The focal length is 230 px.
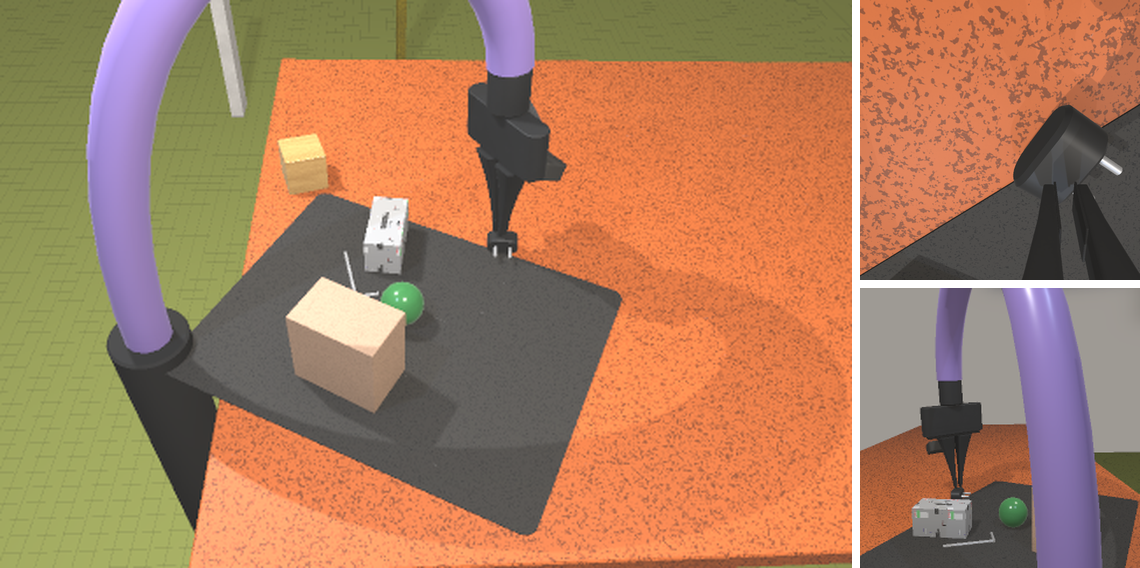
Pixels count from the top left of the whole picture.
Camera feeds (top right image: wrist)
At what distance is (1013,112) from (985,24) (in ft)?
0.122

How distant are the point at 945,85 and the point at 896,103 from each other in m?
0.023

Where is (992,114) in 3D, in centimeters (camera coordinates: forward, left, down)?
(10.9, 0.3, -1.2)

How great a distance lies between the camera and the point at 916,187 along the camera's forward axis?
128mm

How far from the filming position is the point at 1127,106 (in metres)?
0.101

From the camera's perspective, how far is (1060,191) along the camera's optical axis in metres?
0.091

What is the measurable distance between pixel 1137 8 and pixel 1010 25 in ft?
0.168

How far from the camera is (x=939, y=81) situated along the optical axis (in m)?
0.105

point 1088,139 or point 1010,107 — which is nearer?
point 1088,139

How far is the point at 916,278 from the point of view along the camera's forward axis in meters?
0.152

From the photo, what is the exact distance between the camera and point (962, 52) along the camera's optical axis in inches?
3.93

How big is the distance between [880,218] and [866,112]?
59 mm

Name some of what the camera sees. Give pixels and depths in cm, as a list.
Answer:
- plug (1063, 154): 8.5 cm

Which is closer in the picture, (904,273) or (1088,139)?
(1088,139)

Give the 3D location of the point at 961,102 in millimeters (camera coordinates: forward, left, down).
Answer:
(108, 17, -16)

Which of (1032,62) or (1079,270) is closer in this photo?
(1032,62)

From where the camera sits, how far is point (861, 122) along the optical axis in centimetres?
11.6

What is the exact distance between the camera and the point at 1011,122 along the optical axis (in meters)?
0.109
